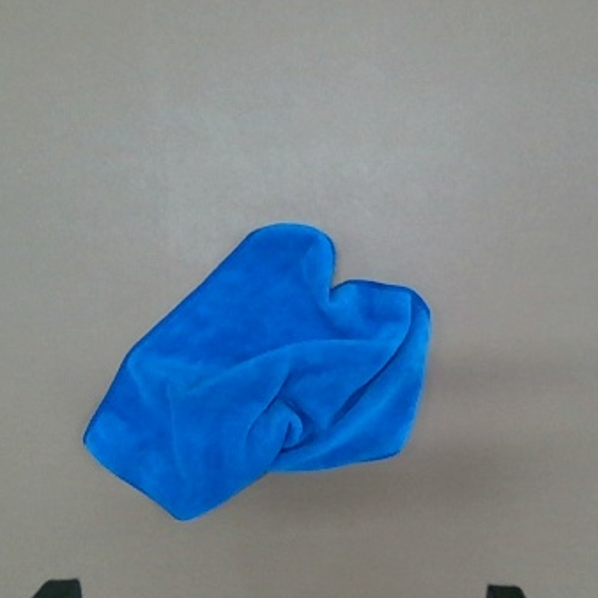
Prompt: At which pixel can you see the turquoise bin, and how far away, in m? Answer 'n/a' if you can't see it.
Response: n/a

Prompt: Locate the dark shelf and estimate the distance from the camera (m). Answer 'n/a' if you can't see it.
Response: n/a

